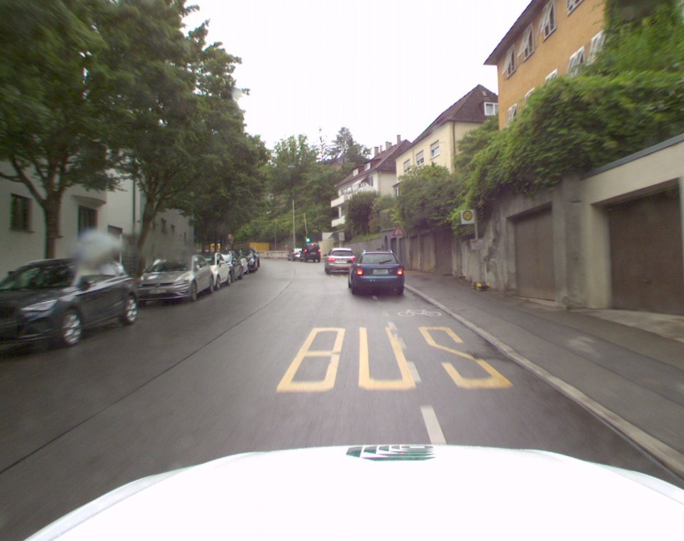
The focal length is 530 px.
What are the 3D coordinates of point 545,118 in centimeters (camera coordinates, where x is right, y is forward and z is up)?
(453, 1127, 331)

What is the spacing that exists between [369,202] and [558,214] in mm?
41081

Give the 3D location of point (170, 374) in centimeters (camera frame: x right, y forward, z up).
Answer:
(-208, 681, -125)

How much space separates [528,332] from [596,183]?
3.94m

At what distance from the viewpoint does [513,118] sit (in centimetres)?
1199

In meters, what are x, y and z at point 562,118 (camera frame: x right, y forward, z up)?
(4.73, 10.86, 3.19)

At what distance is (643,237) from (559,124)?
10.1ft

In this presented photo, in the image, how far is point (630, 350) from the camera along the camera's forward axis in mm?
6835

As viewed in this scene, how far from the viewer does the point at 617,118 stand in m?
10.8

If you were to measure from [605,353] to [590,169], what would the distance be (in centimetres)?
576

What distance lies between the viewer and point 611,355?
6.61m

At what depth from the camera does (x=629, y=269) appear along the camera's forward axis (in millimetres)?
9988

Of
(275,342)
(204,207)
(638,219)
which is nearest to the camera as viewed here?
(275,342)

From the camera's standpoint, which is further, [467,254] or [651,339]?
[467,254]

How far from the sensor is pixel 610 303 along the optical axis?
1047cm

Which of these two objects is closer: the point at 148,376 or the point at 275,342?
the point at 148,376

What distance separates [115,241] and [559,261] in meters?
23.3

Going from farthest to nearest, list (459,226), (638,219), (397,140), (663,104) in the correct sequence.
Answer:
(397,140)
(459,226)
(663,104)
(638,219)

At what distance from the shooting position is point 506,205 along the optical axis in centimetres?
1539

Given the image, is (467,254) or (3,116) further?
(467,254)

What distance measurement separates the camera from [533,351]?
7281 mm

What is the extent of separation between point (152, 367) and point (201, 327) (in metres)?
3.52

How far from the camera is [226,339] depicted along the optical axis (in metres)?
9.07
